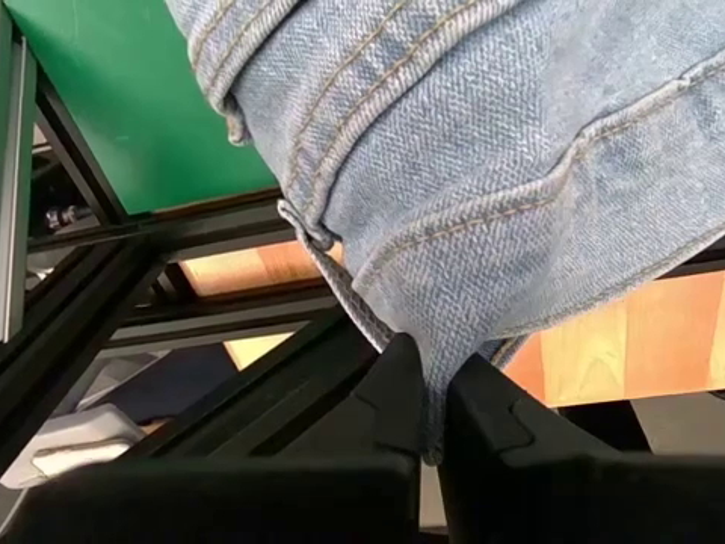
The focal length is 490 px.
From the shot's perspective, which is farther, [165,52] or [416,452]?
[165,52]

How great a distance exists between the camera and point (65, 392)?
16.7cm

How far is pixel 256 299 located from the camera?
0.931 ft

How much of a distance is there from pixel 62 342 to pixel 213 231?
0.294ft

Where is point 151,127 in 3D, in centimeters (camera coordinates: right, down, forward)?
(-9.6, -6.6, 22.6)

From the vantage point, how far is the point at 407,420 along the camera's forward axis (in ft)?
0.209

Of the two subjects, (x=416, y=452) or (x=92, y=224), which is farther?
(x=92, y=224)

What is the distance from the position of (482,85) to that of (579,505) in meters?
0.078

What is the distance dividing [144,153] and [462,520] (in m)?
0.217

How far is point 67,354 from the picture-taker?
0.175m

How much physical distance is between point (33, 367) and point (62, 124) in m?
0.118

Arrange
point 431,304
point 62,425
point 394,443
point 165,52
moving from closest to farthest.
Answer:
point 394,443, point 431,304, point 165,52, point 62,425

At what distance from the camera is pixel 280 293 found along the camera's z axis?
28.2 cm

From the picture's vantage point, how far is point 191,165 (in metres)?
0.237

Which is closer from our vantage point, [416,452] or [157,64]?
[416,452]

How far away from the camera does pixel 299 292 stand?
27.9 centimetres

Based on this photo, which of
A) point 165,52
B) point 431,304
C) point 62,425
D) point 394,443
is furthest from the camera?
point 62,425

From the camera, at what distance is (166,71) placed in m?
0.209

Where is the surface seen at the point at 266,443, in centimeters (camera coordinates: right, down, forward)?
(-2.3, 4.2, 12.1)

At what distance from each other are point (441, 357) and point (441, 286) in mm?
15

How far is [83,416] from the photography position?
1.759 ft

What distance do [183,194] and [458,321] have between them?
19.3 cm

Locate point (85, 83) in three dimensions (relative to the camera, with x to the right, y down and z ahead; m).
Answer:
(-0.119, -0.081, 0.214)
